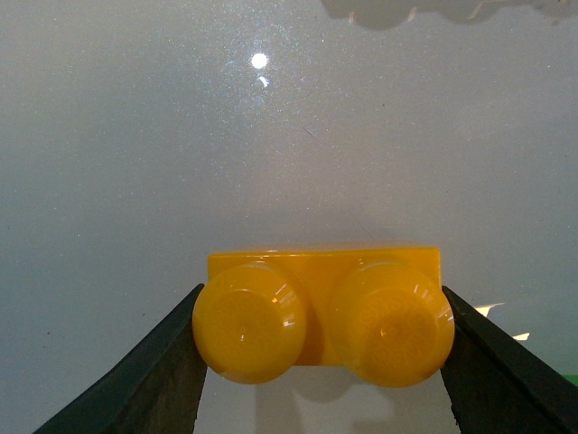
small yellow-orange two-stud plastic block in view: yes
3D distance between the spot at pixel (72, 269) and the spot at pixel (49, 46) (cm): 10
the spot at pixel (150, 297) distance from lens (cm): 15
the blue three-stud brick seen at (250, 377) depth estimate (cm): not found
